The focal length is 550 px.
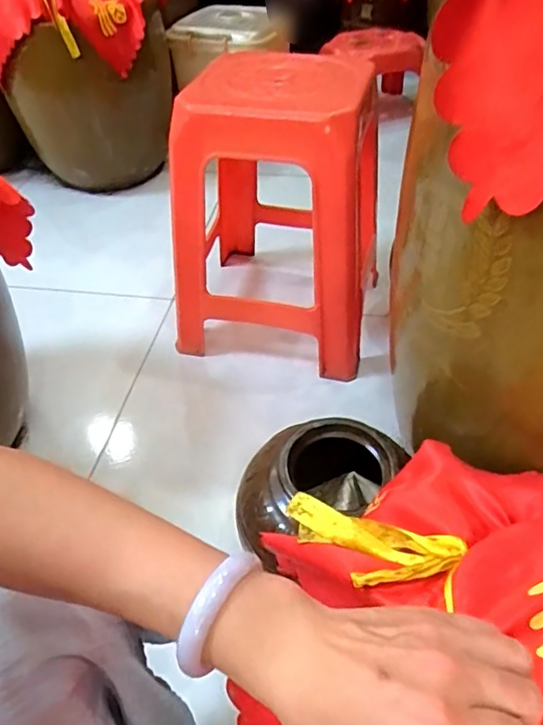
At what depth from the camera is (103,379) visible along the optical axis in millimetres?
1052

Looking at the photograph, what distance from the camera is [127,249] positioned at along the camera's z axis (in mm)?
1281

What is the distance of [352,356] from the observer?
3.246 ft

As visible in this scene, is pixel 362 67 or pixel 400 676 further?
pixel 362 67

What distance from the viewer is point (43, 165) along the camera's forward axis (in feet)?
4.967

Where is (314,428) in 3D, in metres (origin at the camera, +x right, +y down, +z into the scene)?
(0.049, 0.076, 0.628)

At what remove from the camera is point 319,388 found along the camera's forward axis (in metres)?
0.966

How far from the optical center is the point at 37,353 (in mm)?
1072

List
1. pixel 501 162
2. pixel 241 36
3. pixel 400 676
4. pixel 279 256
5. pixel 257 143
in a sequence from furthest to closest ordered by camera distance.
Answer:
pixel 241 36 → pixel 279 256 → pixel 257 143 → pixel 501 162 → pixel 400 676

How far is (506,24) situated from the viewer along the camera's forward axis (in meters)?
0.318

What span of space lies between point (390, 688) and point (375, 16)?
2.026 meters

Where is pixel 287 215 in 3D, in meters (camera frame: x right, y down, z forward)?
(0.035, -0.318, 1.186)

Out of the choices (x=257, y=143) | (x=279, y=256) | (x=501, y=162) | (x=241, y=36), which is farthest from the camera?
(x=241, y=36)

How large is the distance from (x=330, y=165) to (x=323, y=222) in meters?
0.086

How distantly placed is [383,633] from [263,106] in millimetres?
696

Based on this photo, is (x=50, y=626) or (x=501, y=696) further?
(x=50, y=626)

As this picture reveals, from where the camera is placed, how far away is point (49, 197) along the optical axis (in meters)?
1.426

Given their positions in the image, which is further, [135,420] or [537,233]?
[135,420]

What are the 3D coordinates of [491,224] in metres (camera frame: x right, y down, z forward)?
(0.156, -0.098, 0.387)

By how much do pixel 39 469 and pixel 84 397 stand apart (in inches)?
30.03

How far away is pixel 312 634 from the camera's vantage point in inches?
9.55

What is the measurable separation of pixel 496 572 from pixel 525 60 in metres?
0.292

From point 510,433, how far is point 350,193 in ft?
1.489
